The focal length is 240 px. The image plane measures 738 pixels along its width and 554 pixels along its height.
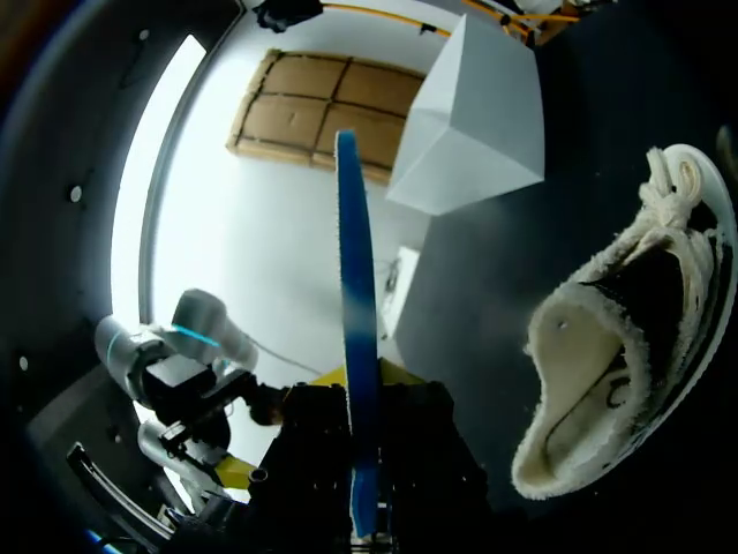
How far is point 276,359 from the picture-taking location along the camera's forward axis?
1583 mm

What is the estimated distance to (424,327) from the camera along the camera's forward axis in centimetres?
49.9

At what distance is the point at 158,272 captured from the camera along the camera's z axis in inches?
57.79

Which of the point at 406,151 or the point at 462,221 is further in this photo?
the point at 406,151

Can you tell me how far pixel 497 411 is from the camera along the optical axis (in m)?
0.215

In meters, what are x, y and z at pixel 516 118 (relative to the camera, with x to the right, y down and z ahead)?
(0.185, -0.193, 0.218)

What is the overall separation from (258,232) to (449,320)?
4.510 feet

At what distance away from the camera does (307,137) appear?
1208 millimetres

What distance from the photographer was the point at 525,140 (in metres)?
0.222

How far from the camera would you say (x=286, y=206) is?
1.419 m

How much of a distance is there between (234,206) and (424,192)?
55.41 inches

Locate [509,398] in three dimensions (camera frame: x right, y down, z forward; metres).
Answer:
(0.152, 0.136, 0.207)

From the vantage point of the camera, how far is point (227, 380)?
0.207m

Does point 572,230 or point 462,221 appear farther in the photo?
point 462,221

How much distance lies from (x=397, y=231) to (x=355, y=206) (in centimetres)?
143.0

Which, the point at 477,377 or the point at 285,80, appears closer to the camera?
the point at 477,377

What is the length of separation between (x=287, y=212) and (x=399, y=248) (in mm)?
729

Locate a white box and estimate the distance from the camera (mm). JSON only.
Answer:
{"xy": [474, 114], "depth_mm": 212}
